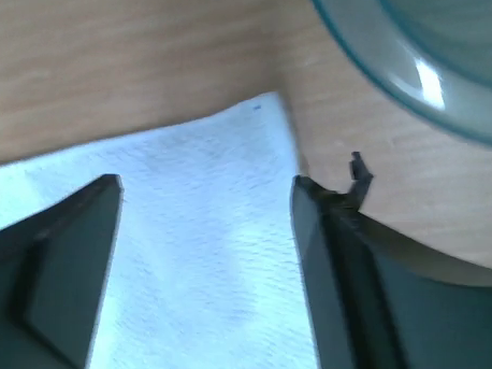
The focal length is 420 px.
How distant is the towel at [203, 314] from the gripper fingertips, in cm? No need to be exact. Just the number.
13
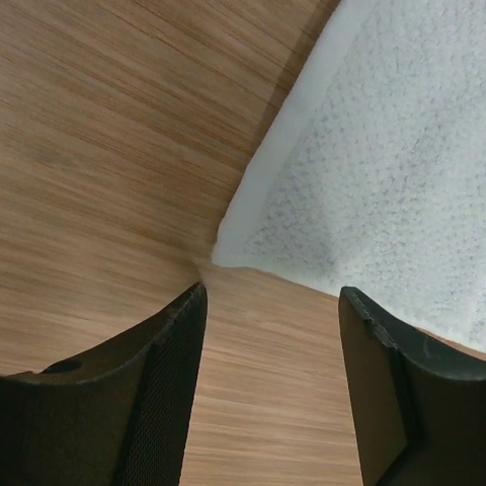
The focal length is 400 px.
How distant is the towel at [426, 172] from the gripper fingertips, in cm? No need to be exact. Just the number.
7
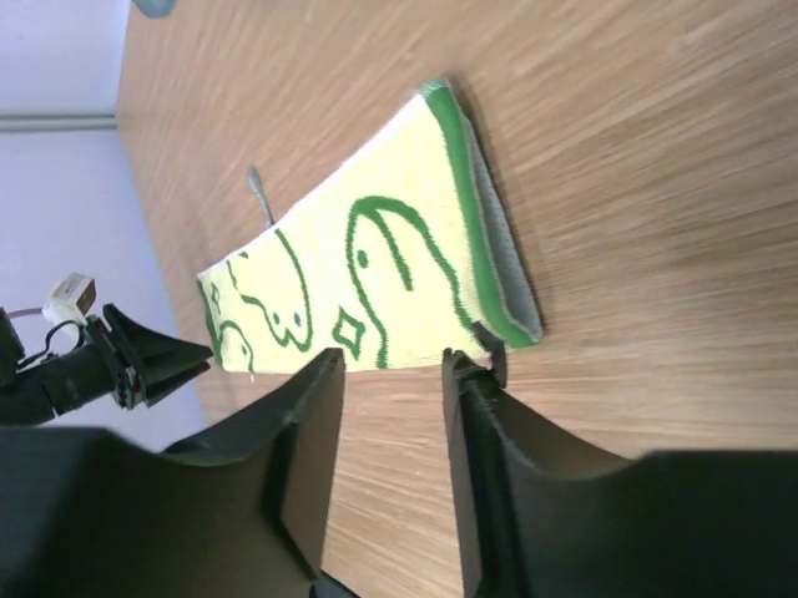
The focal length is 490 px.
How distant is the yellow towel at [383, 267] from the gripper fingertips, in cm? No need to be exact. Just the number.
14
